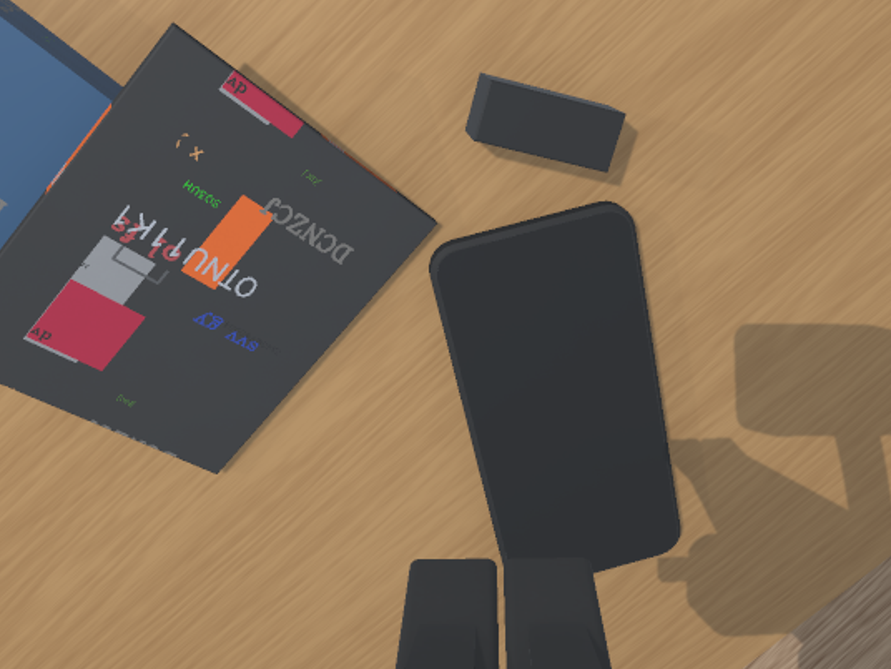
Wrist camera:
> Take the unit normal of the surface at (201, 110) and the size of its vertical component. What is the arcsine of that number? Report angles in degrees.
74 deg.
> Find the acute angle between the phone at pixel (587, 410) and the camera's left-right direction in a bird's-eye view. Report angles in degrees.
77 deg.
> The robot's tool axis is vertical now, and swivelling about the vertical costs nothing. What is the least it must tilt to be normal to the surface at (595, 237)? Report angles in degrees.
0 deg.
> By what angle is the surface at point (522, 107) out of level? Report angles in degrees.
0 deg.
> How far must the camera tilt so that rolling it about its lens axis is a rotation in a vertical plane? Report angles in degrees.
66 deg.
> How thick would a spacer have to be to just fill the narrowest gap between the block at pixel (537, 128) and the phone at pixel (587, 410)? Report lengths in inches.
0.6 inches.
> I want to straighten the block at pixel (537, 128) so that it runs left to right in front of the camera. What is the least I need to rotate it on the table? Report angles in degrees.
14 deg.
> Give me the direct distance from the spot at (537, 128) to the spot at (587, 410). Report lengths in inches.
4.2 inches.
